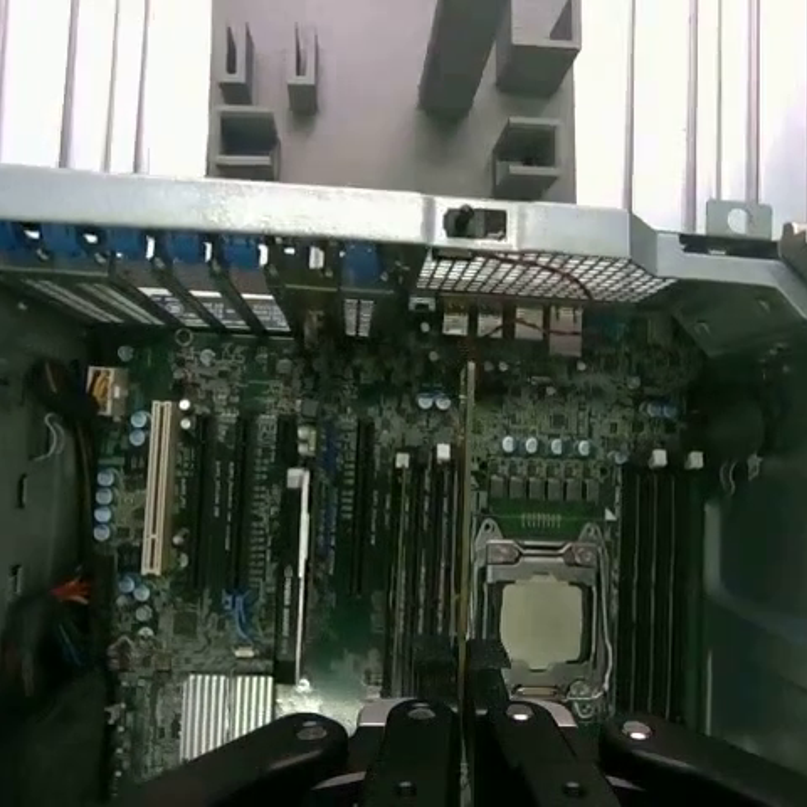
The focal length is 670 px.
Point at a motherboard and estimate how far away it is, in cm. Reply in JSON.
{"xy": [414, 547], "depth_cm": 34.8}
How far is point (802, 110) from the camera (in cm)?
40.5
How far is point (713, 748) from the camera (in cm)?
10.5
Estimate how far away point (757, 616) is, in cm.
31.6
